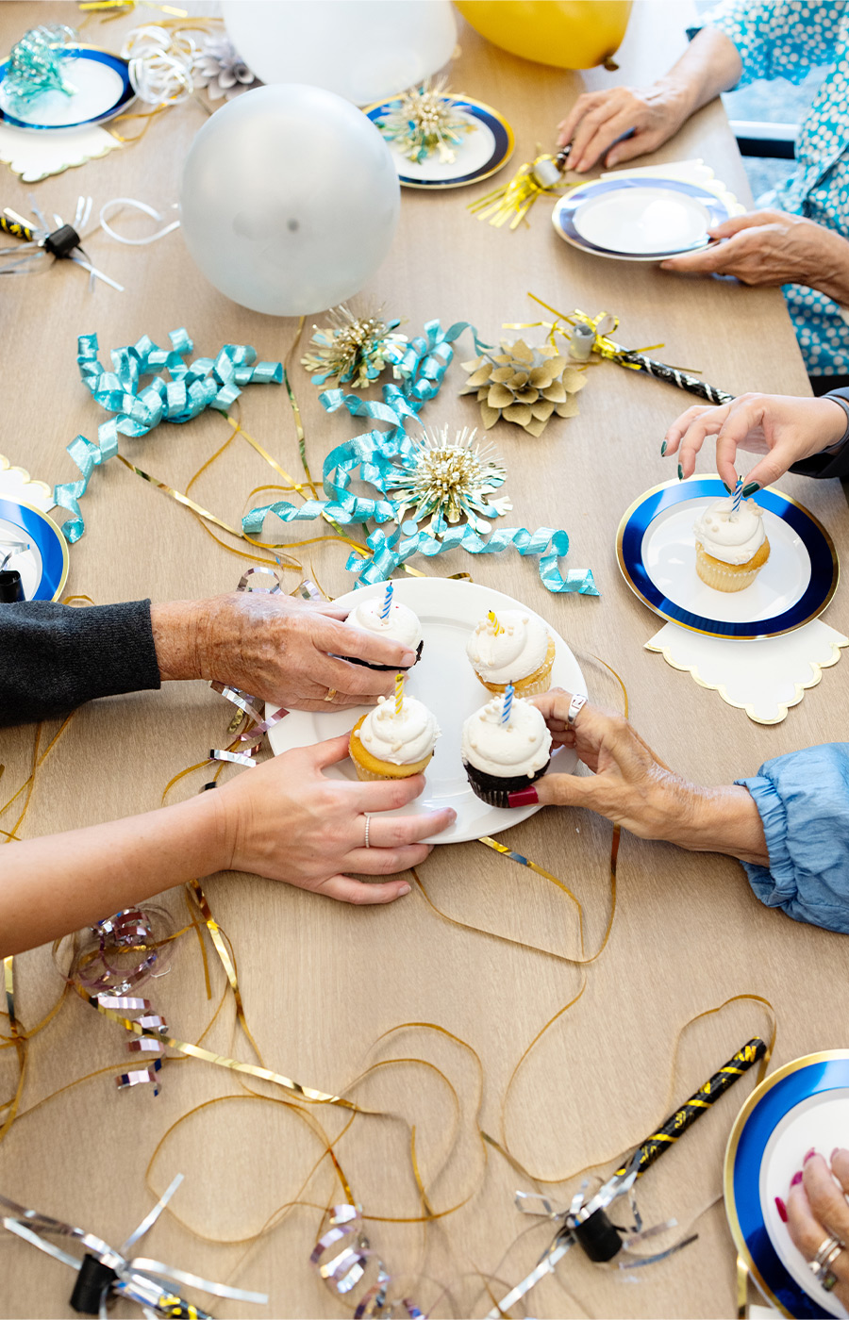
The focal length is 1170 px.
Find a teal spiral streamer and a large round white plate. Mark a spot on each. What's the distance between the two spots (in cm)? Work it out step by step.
Teal spiral streamer: pixel (154, 399), depth ≈ 121.5 cm
Large round white plate: pixel (439, 697), depth ≈ 100.9 cm
Gap in the image plane ≈ 42.0 cm
Depth gap = 121.5 - 100.9 = 20.6 cm
Total distance = √(gap in the image plane² + depth gap²) = √(42.0² + 20.6²) = 46.8 cm
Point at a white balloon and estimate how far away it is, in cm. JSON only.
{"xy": [288, 200], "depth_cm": 111.1}
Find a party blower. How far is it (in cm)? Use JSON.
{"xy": [620, 1184], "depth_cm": 81.1}
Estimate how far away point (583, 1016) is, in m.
0.87
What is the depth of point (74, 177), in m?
1.46
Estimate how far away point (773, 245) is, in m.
1.27
